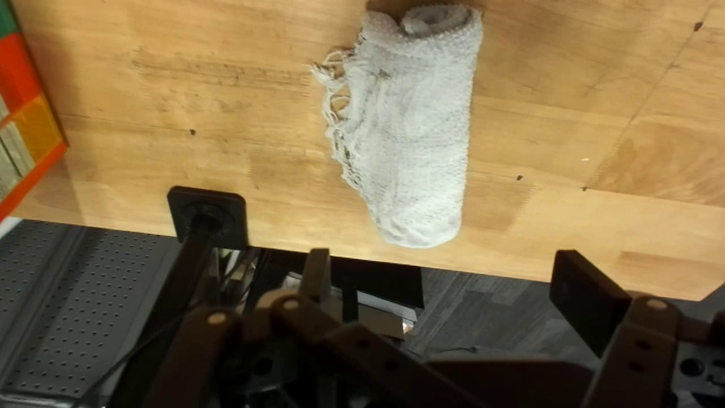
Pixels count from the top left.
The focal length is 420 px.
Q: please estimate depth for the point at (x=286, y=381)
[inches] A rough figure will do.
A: 5
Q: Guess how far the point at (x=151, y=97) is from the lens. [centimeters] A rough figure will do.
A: 34
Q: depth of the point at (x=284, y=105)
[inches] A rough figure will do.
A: 13
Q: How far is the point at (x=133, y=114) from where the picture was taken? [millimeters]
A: 354
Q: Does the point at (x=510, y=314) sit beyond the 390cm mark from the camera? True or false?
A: False
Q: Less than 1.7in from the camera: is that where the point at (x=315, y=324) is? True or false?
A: False
